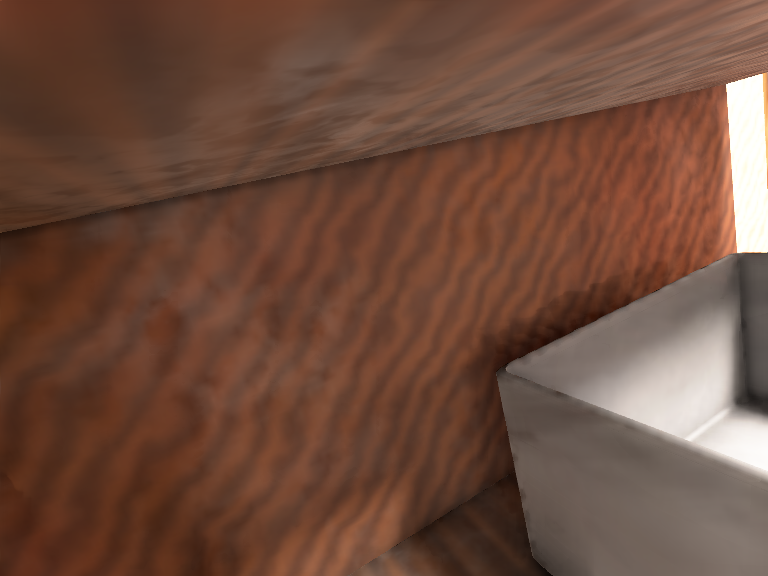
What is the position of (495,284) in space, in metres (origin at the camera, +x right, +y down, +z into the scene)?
(0.117, -0.004, 0.447)

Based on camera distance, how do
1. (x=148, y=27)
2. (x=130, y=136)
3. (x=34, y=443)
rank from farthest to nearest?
(x=34, y=443) → (x=130, y=136) → (x=148, y=27)

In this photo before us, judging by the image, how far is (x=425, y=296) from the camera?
0.41 meters

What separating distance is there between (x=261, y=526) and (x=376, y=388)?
14.9 cm

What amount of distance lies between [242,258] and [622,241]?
17.78 inches

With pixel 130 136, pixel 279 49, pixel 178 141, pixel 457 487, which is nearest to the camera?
pixel 279 49

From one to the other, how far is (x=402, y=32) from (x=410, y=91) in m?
0.06

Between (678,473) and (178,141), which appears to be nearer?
(178,141)

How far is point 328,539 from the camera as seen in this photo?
38.8cm

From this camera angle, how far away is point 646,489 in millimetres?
237

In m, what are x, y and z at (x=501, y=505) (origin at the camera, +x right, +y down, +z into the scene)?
(0.121, 0.223, 0.438)

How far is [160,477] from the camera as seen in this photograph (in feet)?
1.06

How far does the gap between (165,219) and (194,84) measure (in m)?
0.24

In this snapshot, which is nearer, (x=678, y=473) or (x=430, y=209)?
(x=678, y=473)

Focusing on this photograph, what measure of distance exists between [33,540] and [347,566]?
0.25 m

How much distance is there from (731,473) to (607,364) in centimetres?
20.0

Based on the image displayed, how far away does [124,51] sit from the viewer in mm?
73

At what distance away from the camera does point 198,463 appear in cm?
33.3

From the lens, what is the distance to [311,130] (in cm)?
18.5

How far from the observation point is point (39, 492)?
0.29 m

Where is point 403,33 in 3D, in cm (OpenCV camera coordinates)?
(0.4, -5.8, 9.7)

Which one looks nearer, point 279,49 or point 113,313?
point 279,49

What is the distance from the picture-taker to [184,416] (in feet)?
1.07
